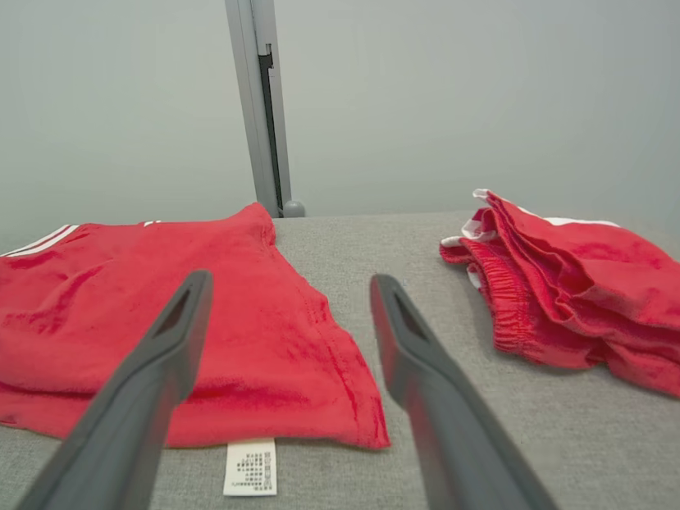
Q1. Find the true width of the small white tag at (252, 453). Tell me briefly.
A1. 25 mm wide.

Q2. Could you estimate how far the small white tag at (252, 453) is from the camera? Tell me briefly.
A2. It's about 202 mm away.

